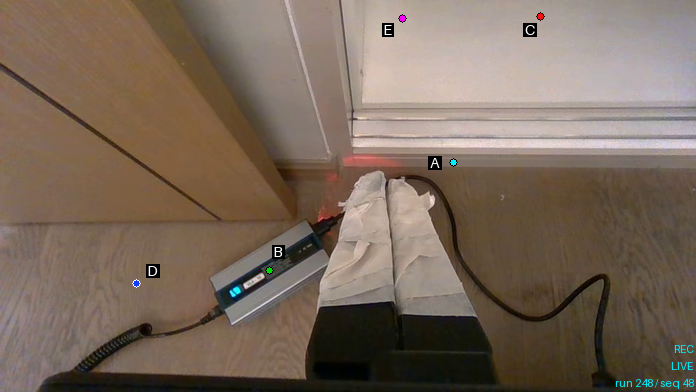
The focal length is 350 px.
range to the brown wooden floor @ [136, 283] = 0.743 m.
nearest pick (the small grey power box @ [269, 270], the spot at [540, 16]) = The small grey power box @ [269, 270].
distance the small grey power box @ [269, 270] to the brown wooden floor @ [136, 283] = 0.307 m.
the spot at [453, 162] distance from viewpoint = 0.766 m.
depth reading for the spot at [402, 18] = 0.834 m.
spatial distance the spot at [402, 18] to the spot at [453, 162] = 0.367 m.
